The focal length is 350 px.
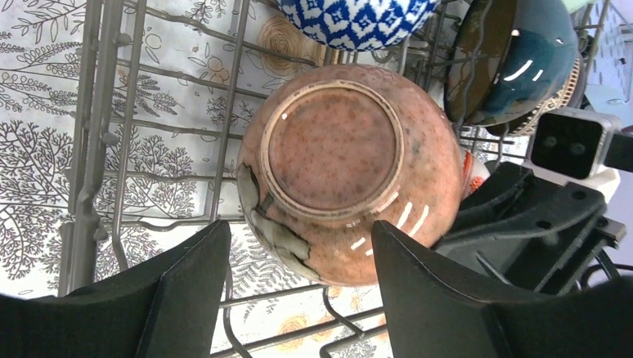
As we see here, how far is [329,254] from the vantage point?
160mm

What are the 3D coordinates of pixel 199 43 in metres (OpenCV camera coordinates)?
(-0.069, -0.080, 0.204)

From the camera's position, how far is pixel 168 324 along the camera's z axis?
82 mm

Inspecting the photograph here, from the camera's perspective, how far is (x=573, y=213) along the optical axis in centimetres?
20.2

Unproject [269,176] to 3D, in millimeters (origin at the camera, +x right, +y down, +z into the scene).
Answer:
(-22, -1, 162)

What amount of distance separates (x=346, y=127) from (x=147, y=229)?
12.7 centimetres

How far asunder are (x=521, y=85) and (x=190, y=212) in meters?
0.250

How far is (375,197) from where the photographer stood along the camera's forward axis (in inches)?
5.97

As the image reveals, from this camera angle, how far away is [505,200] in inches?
8.97

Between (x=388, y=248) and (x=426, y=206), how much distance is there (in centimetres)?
4.6

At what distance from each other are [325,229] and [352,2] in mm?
117

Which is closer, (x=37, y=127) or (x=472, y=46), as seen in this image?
(x=37, y=127)

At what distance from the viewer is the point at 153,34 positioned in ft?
0.616

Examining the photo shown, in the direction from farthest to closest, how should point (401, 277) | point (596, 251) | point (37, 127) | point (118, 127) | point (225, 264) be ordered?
point (596, 251), point (118, 127), point (37, 127), point (225, 264), point (401, 277)

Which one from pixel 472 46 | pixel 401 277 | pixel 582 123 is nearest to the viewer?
pixel 401 277

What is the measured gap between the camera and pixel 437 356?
0.260ft

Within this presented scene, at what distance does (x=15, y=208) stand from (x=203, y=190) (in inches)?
3.75

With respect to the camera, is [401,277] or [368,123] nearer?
[401,277]

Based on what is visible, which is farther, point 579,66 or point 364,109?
point 579,66

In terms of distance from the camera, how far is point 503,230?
0.193 meters

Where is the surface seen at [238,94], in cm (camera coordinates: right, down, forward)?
(-5.1, -5.5, 22.7)

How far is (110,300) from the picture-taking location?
5.9 centimetres
